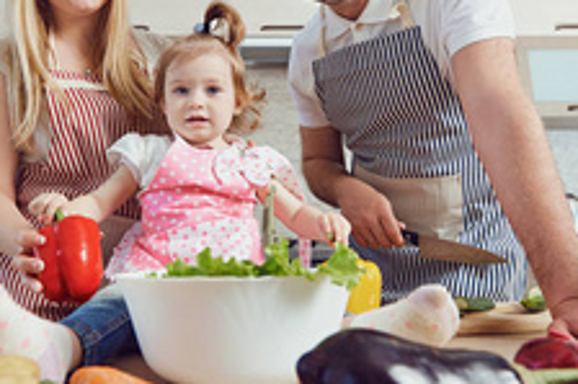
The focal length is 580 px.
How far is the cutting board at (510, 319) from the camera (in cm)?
78.8
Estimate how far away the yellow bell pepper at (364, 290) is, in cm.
88.6
